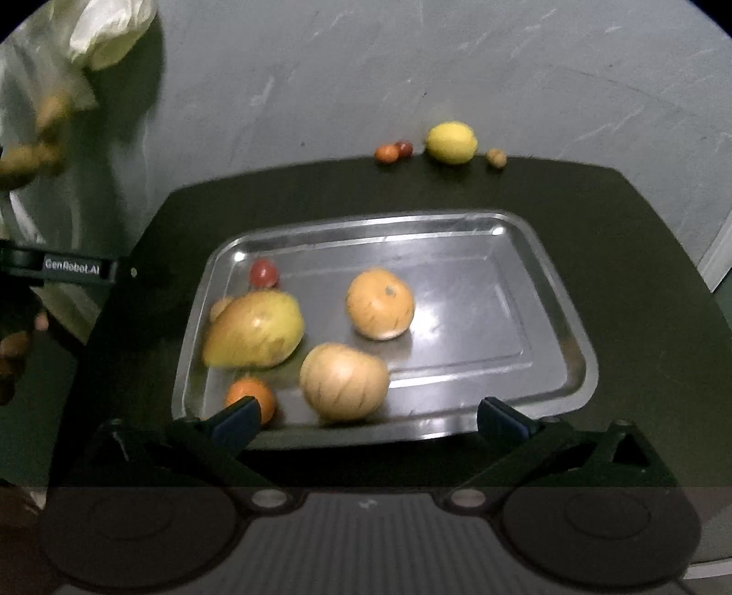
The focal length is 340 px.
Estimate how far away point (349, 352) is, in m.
0.187
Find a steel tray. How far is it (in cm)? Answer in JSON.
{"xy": [540, 293], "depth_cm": 25.3}
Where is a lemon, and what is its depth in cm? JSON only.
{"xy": [451, 143], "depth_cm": 32.1}
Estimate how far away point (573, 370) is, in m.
0.213
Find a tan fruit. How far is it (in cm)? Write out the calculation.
Location: (343, 382)
Edges: (300, 371), (383, 401)
Size in pixels = sqrt((383 - 300)**2 + (401 - 371)**2) = 88 px
Real size ~ 5.0 cm
Depth = focal length * real size / size in pixels = 340 * 5.0 / 88 = 19.3 cm
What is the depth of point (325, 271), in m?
0.279
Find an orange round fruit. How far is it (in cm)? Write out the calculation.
Location: (379, 304)
Edges: (363, 271), (396, 337)
Size in pixels = sqrt((396 - 363)**2 + (337 - 271)**2) = 74 px
Real size ~ 4.8 cm
Depth = focal length * real size / size in pixels = 340 * 4.8 / 74 = 22.1 cm
